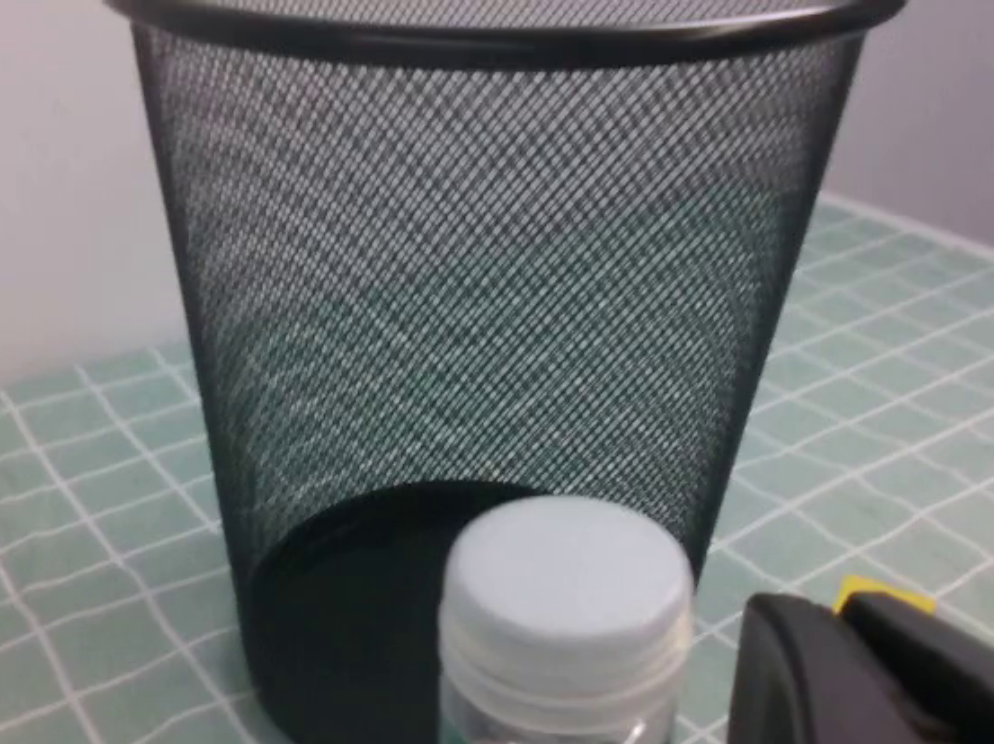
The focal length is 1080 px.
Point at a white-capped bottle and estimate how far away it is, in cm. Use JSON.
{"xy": [565, 701], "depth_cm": 16.2}
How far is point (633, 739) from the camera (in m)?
0.17
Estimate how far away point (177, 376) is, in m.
0.64
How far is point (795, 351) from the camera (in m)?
0.68
